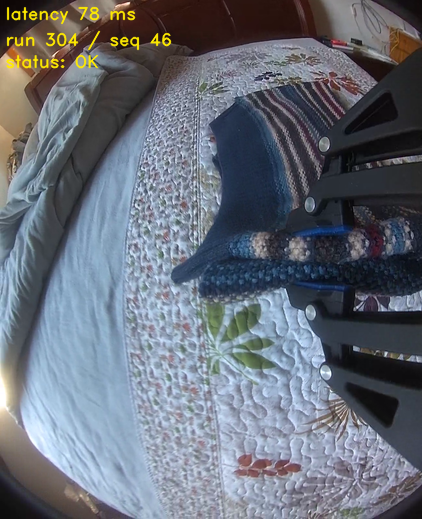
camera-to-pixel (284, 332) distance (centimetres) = 23.0
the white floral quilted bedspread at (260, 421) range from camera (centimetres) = 19.9
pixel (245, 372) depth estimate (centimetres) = 23.0
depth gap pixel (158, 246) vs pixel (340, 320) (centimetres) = 26.9
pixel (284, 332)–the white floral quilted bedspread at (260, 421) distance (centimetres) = 13.2
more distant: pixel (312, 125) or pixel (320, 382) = pixel (312, 125)
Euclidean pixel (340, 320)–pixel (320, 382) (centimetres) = 20.6
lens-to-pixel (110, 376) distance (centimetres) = 29.9
